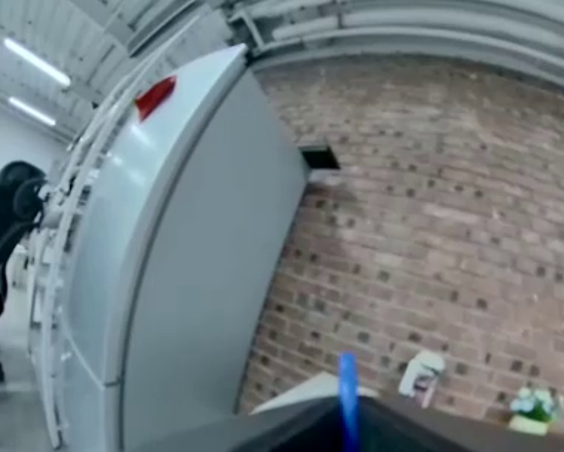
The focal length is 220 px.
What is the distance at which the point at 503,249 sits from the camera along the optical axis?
1.707 ft

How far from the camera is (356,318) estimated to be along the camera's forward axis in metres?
0.69

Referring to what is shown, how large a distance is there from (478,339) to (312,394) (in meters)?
0.56

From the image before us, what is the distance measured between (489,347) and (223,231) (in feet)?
2.90

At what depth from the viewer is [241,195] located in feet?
2.16

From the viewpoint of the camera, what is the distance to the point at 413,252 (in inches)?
26.75

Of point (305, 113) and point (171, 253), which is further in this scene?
point (305, 113)

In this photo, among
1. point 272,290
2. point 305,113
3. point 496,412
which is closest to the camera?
point 496,412

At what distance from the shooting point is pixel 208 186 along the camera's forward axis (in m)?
0.57

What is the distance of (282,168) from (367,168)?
0.36 m

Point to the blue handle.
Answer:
(348, 411)

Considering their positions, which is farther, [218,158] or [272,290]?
[272,290]

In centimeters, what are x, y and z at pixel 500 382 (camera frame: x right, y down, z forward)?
(66.3, 45.8, 35.7)

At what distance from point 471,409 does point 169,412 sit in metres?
0.93

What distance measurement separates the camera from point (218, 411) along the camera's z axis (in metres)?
0.65

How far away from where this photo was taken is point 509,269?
484 mm

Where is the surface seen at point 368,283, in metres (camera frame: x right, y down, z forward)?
(0.298, 0.193, 0.716)

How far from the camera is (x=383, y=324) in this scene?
63.3cm
